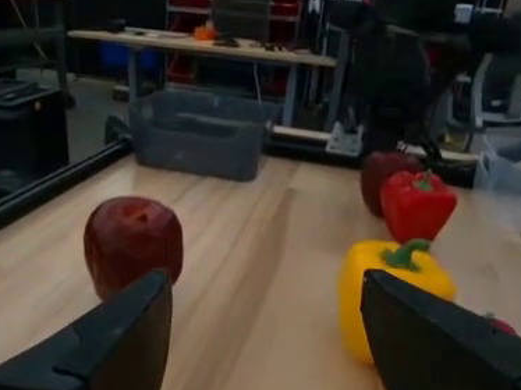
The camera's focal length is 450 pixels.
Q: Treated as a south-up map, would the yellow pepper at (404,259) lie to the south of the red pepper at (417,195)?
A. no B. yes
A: A
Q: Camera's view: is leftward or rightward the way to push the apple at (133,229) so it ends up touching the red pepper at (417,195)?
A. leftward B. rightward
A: B
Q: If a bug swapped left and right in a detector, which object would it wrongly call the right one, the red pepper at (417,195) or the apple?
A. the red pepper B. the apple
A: B
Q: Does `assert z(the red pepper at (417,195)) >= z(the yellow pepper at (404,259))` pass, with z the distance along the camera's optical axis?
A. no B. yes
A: B
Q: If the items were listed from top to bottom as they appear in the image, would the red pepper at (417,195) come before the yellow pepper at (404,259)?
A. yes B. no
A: A
